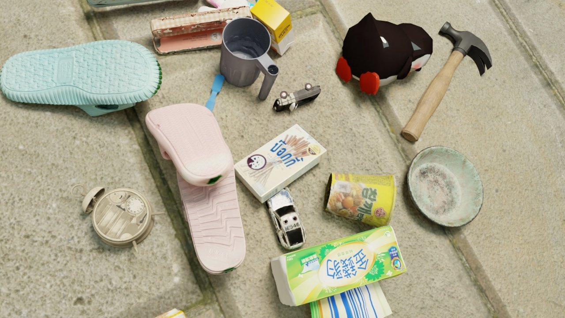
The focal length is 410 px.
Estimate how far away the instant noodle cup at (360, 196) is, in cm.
70.8
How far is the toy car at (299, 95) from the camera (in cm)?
76.5
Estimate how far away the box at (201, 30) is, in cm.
74.3
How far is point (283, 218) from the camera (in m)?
0.672
